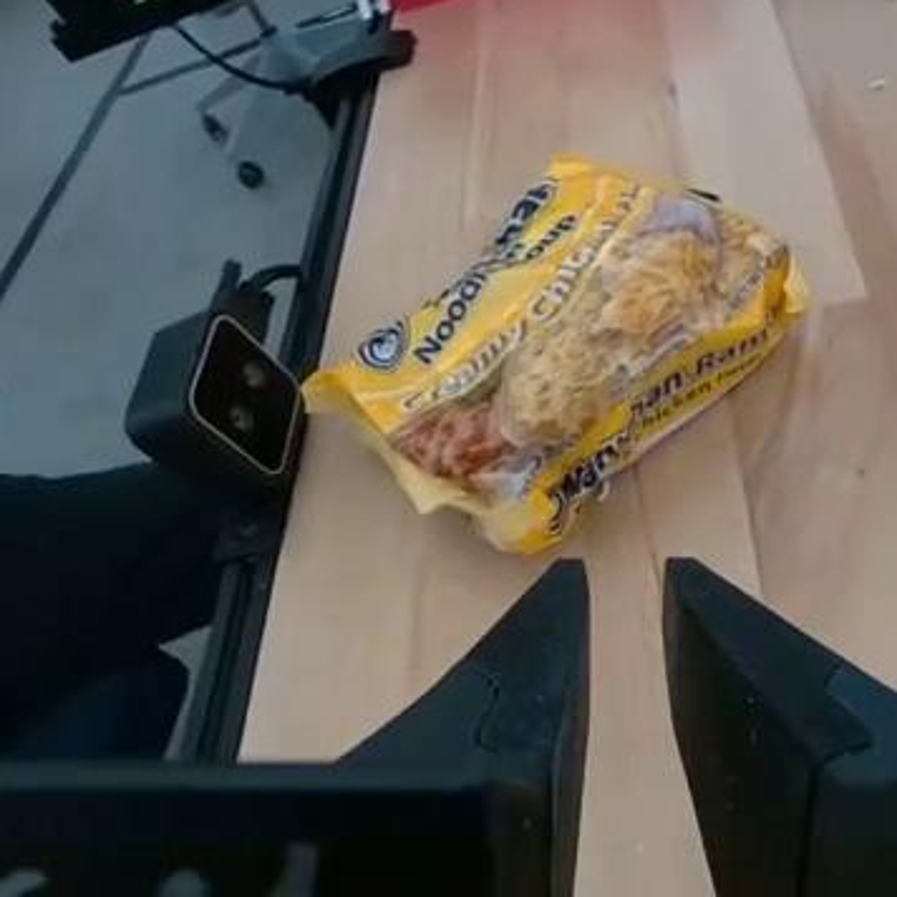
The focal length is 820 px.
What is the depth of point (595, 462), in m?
0.215
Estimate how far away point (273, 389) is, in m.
0.277
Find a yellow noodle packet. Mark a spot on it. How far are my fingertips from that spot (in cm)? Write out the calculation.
Where the fingertips would meet: pixel (636, 591), depth ≈ 10.9 cm
Yellow noodle packet: pixel (626, 301), depth ≈ 22.2 cm
Forward = object depth - fingertip depth = 22.2 - 10.9 = 11.3 cm
Right of the fingertips ≈ 0.8 cm
Down from the fingertips ≈ -5.9 cm
Distance = √(forward² + right² + down²) = √(11.3² + 0.8² + (-5.9)²) = 12.8 cm
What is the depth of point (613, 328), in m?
0.217
